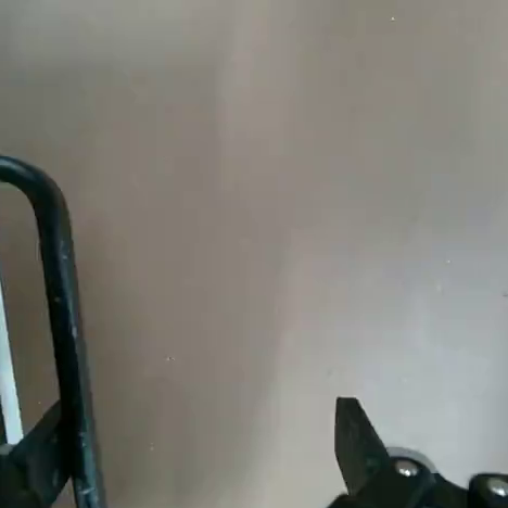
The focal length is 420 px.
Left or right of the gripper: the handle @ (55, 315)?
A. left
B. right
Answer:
A
